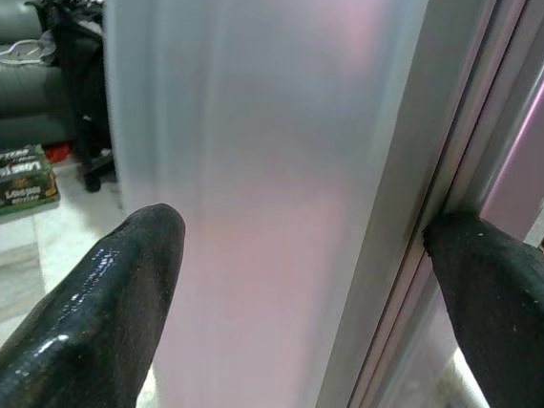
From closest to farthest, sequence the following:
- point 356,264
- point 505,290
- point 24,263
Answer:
1. point 505,290
2. point 356,264
3. point 24,263

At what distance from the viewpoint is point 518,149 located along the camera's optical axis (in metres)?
0.09

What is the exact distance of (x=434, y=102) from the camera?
8.4cm

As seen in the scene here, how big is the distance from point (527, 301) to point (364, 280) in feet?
0.17

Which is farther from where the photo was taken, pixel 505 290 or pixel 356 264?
pixel 356 264

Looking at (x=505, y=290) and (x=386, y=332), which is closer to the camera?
(x=505, y=290)

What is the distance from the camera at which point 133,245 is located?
0.244 feet

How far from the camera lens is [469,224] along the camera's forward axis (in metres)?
0.09

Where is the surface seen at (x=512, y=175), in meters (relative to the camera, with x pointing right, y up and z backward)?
(0.057, 0.007, -0.091)

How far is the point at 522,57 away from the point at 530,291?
46 millimetres

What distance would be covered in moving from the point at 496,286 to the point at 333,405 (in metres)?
0.10

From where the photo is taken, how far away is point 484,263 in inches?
2.97

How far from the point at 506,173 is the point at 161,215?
82 mm

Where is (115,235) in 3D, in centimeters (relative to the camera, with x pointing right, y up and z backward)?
(-3.0, -0.6, -7.6)

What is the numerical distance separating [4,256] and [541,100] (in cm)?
127.6

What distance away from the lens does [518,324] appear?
0.07 metres

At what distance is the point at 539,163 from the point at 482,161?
1.5 cm

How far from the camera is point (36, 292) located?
3.277ft

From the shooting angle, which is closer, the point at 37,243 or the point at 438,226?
the point at 438,226

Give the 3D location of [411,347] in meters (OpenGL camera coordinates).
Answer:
(0.043, -0.044, -0.117)

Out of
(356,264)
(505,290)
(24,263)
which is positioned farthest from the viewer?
(24,263)

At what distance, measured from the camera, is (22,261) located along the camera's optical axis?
1.06 meters

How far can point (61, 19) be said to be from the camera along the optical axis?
1027 mm
